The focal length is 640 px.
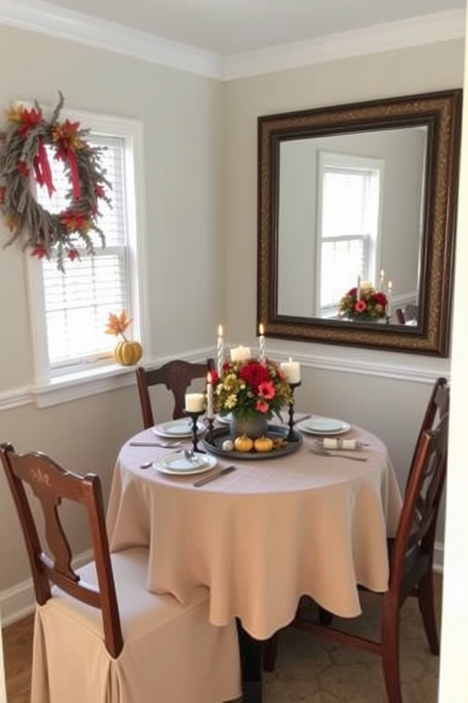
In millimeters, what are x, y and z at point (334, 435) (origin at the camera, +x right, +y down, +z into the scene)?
(414, 346, 2623)

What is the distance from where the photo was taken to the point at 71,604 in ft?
6.62

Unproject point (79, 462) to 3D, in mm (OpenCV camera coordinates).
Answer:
(-755, 539, 3094)

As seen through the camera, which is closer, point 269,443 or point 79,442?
point 269,443

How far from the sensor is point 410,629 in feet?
8.95

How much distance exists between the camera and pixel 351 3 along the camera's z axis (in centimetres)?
272

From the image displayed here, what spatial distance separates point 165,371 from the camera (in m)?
3.16

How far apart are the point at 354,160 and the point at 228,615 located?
91.2 inches

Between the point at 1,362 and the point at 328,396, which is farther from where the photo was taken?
the point at 328,396

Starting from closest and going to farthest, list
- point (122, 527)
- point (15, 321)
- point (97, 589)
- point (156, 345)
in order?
point (97, 589) → point (122, 527) → point (15, 321) → point (156, 345)

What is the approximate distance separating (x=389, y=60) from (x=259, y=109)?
0.79 meters

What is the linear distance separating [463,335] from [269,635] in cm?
169

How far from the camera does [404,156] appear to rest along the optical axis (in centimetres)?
308

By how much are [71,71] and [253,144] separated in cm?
116

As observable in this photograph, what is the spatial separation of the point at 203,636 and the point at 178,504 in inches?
17.2

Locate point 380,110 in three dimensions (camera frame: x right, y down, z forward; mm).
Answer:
(719, -1181, 3115)

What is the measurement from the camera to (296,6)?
9.05 feet

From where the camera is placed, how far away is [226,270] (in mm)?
3904

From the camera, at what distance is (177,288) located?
3.58 m

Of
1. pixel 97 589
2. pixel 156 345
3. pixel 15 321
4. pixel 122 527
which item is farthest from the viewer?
pixel 156 345

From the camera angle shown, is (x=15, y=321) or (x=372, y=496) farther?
(x=15, y=321)

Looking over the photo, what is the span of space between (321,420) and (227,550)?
36.5 inches

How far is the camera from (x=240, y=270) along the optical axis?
12.6 ft
